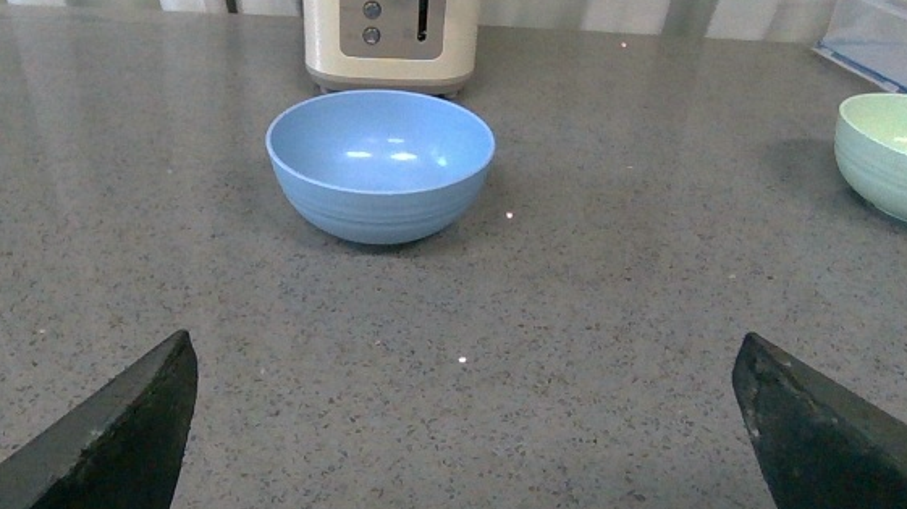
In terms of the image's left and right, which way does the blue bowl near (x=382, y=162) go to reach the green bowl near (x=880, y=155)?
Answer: right
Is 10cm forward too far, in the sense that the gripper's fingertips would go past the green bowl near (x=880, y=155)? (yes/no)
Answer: no
